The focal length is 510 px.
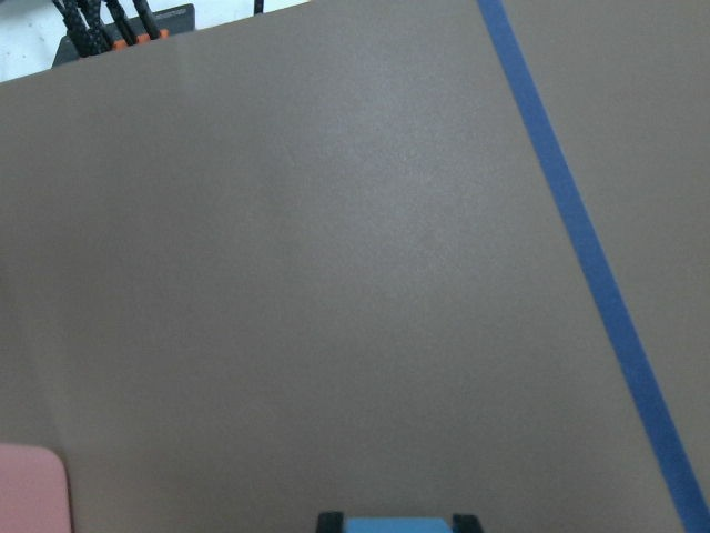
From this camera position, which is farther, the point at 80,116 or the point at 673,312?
the point at 80,116

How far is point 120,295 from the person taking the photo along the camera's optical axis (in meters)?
0.199

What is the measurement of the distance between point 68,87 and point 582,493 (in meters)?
0.264

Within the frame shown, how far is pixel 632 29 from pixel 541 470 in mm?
188

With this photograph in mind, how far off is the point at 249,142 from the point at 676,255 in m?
0.174

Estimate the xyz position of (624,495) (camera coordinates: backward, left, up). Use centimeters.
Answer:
(-16.9, -8.8, -7.6)

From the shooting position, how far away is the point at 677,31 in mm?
221

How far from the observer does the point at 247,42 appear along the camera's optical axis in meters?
0.232

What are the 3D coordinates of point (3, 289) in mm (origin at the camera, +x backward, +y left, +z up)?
(-203, 140, -10)

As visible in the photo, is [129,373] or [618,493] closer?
[618,493]

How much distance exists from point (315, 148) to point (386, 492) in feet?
0.442

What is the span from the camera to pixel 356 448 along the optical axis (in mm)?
178

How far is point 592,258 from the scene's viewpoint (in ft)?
0.634

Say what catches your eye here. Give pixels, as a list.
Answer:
- small blue block [399,524]

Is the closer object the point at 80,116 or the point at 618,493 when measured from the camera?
the point at 618,493

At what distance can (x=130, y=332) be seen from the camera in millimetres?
195

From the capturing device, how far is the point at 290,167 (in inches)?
8.34

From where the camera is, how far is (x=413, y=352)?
18.7 cm
